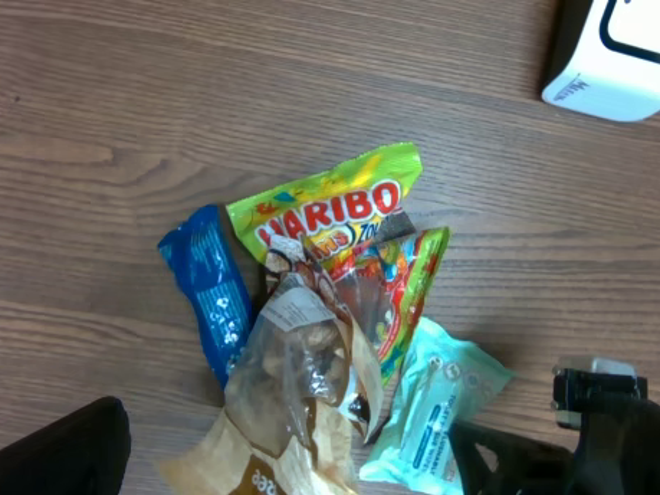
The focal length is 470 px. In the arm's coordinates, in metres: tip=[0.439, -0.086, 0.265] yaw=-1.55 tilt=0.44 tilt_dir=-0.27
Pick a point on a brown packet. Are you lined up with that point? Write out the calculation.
Brown packet: pixel (269, 466)
Where the gripper would land: (324, 304)
Gap right in the image ~ -0.033 m
Gap up in the image ~ -0.095 m
Image right, in the arm's axes = (cos(yaw), sin(yaw)) = (cos(-1.55), sin(-1.55)) = (0.021, -1.000)
Image up, in the arm's axes = (-sin(yaw), cos(yaw)) = (1.000, 0.021)
Move = gap right * image right + gap up * image up = -0.033 * (0.021, -1.000) + (-0.095) * (1.000, 0.021) = (-0.096, 0.031) m
Goal = tip + move = (0.439, -0.086) + (-0.096, 0.031) = (0.343, -0.055) m
Distance to move = sqrt((-0.096)**2 + 0.031**2) = 0.101 m
Lined up (within 0.02 m)? 0.101 >= 0.02, so no
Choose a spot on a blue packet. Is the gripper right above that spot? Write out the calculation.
Blue packet: pixel (191, 245)
Where the gripper would land: (324, 304)
Gap right in the image ~ -0.085 m
Gap up in the image ~ 0.036 m
Image right, in the arm's axes = (cos(yaw), sin(yaw)) = (cos(-1.55), sin(-1.55)) = (0.021, -1.000)
Image up, in the arm's axes = (-sin(yaw), cos(yaw)) = (1.000, 0.021)
Move = gap right * image right + gap up * image up = -0.085 * (0.021, -1.000) + 0.036 * (1.000, 0.021) = (0.034, 0.086) m
Goal = tip + move = (0.439, -0.086) + (0.034, 0.086) = (0.473, 0.000) m
Distance to move = sqrt(0.034**2 + 0.086**2) = 0.092 m
Lined up (within 0.02 m)? 0.092 >= 0.02, so no
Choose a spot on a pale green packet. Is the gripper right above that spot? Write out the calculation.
Pale green packet: pixel (455, 379)
Where the gripper would land: (324, 304)
Gap right in the image ~ 0.103 m
Gap up in the image ~ -0.065 m
Image right, in the arm's axes = (cos(yaw), sin(yaw)) = (cos(-1.55), sin(-1.55)) = (0.021, -1.000)
Image up, in the arm's axes = (-sin(yaw), cos(yaw)) = (1.000, 0.021)
Move = gap right * image right + gap up * image up = 0.103 * (0.021, -1.000) + (-0.065) * (1.000, 0.021) = (-0.063, -0.104) m
Goal = tip + move = (0.439, -0.086) + (-0.063, -0.104) = (0.376, -0.190) m
Distance to move = sqrt((-0.063)**2 + (-0.104)**2) = 0.122 m
Lined up (within 0.02 m)? 0.122 >= 0.02, so no
